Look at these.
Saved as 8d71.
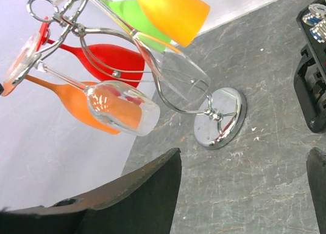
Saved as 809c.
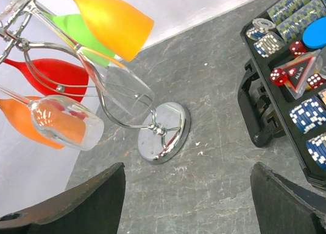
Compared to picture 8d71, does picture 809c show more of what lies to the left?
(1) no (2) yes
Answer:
(1)
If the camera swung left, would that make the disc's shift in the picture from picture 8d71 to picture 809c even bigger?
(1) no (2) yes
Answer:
(1)
